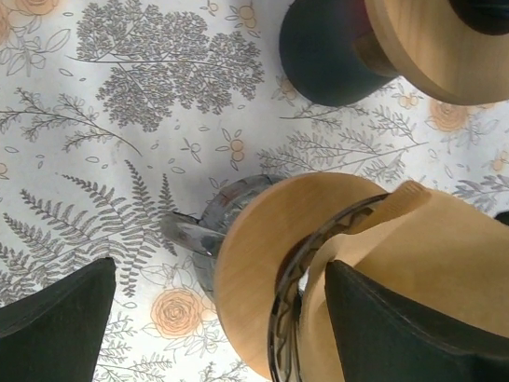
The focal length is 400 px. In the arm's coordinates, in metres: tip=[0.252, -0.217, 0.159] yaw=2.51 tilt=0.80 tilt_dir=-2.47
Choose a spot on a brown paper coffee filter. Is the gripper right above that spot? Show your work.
Brown paper coffee filter: pixel (437, 250)
Where the gripper would land: (167, 220)
Gap right in the picture: about 0.088 m
Gap up in the picture: about 0.005 m (measured in the arm's xy plane; from this camera angle, the point appears below the landing spot)
Picture right, in the arm's axes = (cos(yaw), sin(yaw)) = (cos(2.51), sin(2.51)) = (-0.807, 0.590)
Picture up, in the arm's axes = (-sin(yaw), cos(yaw)) = (-0.590, -0.807)
Move = gap right * picture right + gap up * picture up = 0.088 * (-0.807, 0.590) + 0.005 * (-0.590, -0.807) = (-0.074, 0.048) m
Target = tip + move = (0.252, -0.217) + (-0.074, 0.048) = (0.178, -0.169) m
Length of the move = sqrt((-0.074)^2 + 0.048^2) = 0.088 m
Lined up (within 0.02 m)? 0.088 >= 0.02, so no
